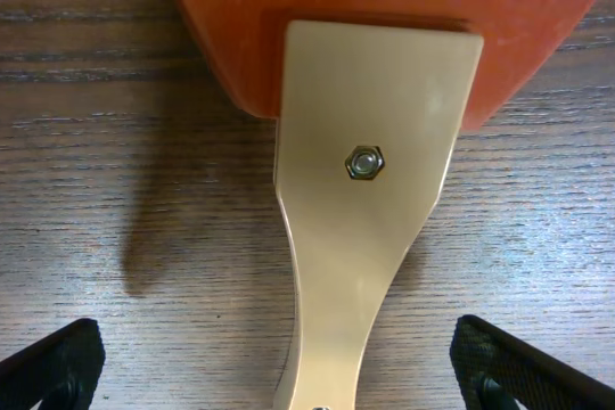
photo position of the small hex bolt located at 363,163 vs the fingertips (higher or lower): Higher.
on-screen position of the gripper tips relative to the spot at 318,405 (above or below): Above.
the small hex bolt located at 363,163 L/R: Right.
